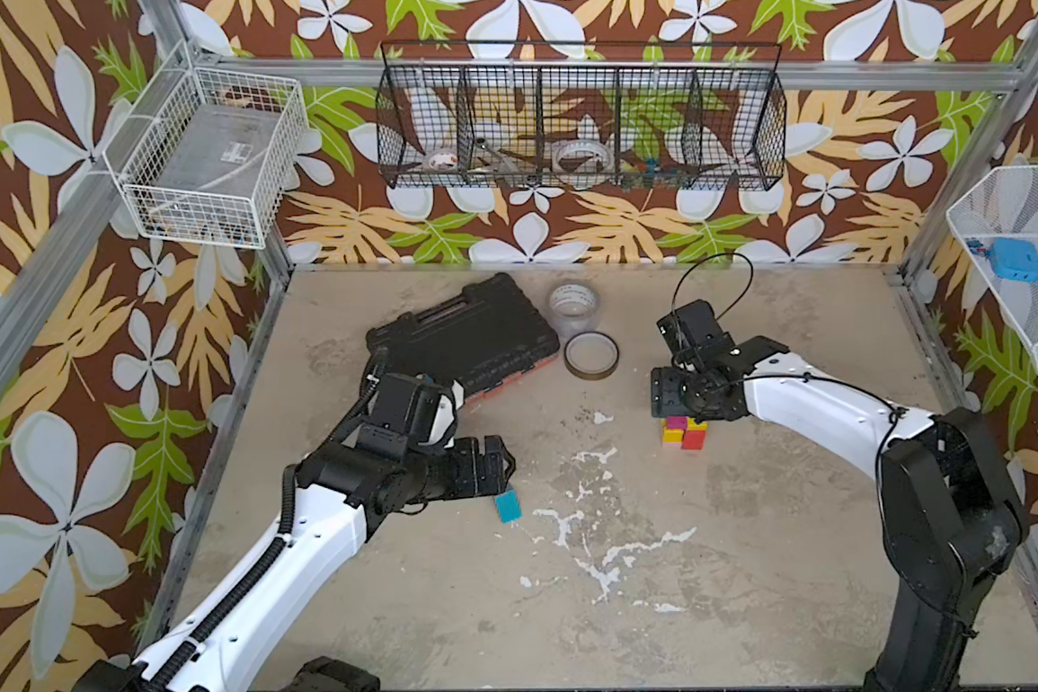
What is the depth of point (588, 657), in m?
0.814
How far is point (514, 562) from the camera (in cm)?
89.0
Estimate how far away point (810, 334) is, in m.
1.136
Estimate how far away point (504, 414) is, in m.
1.036
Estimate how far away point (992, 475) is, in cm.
51.5
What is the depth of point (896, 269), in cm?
126.5
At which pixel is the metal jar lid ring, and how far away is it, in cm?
(586, 350), 110.5 cm
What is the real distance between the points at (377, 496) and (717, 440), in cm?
58.4
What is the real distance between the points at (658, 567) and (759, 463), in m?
0.228
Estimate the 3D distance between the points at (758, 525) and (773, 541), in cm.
3.0
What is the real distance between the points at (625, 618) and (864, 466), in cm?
42.0
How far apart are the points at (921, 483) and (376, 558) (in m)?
0.684
